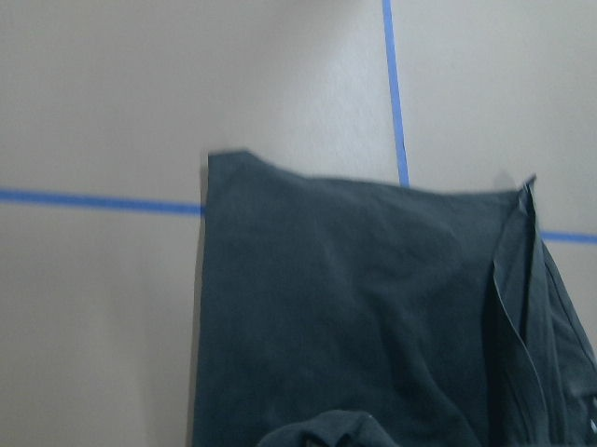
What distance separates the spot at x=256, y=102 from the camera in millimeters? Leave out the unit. 403
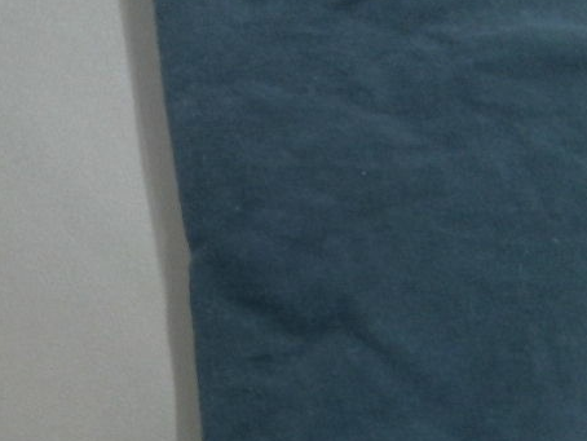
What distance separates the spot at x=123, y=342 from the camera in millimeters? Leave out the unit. 157
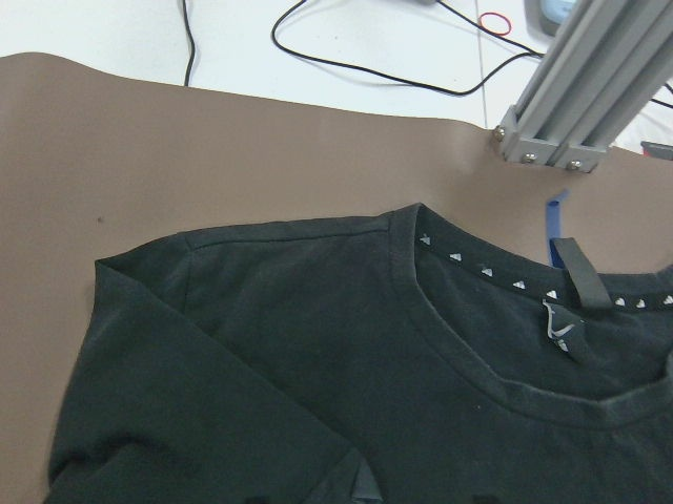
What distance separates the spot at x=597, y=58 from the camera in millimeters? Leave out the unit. 263
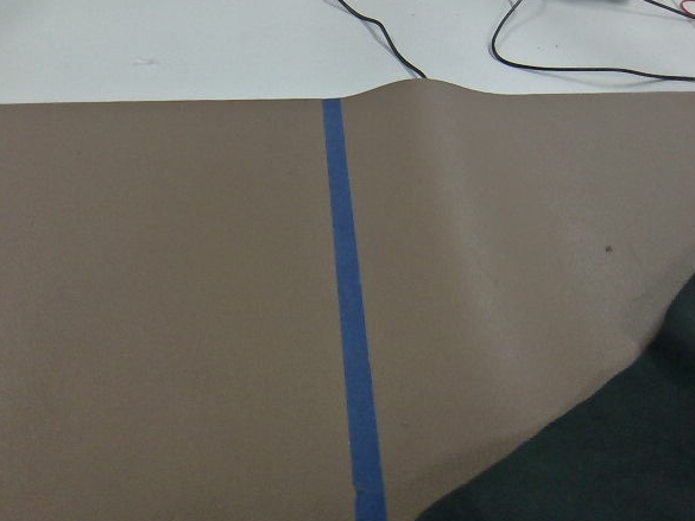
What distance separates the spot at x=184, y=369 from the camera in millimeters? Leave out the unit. 211
